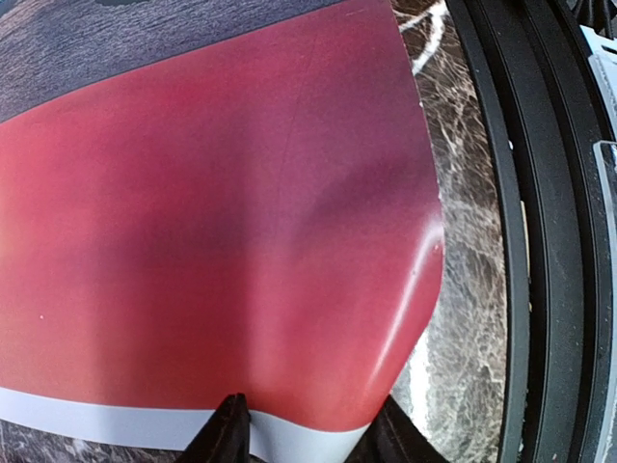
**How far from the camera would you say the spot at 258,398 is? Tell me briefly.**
93 mm.

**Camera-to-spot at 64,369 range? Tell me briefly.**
I'd say 98 mm.

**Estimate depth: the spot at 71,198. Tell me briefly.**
106 mm from the camera.

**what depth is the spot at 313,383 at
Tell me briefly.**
Close to 88 mm.

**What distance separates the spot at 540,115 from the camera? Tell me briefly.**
105 mm, roughly.

